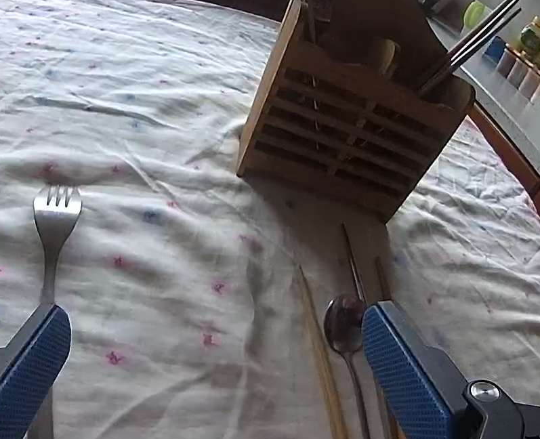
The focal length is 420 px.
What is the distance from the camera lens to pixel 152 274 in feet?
0.742

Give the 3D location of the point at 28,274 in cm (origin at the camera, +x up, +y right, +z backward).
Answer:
(-3.1, -12.5, -19.1)

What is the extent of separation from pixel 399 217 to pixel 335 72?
0.531ft

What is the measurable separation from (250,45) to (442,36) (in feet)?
2.781

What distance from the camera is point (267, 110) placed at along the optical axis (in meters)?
0.287

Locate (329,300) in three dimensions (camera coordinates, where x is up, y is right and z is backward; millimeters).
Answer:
(-53, 39, -268)

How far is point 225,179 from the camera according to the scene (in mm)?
308

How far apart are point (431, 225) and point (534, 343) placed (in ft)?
0.524

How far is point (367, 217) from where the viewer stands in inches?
13.79

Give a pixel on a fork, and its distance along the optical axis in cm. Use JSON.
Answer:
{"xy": [51, 251], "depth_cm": 20.3}

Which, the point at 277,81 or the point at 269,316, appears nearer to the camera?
the point at 269,316

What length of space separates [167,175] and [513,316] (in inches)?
13.05

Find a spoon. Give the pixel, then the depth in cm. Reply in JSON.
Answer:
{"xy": [343, 330], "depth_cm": 24.1}

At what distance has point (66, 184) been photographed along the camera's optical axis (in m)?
0.244

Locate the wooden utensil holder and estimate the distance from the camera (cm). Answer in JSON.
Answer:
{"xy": [351, 115], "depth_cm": 28.9}

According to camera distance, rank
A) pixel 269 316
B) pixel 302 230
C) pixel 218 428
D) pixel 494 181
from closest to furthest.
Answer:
pixel 218 428 < pixel 269 316 < pixel 302 230 < pixel 494 181

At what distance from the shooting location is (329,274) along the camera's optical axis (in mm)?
285

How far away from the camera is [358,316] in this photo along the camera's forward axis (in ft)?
0.801

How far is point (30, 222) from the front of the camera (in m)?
0.211

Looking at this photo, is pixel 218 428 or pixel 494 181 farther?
pixel 494 181
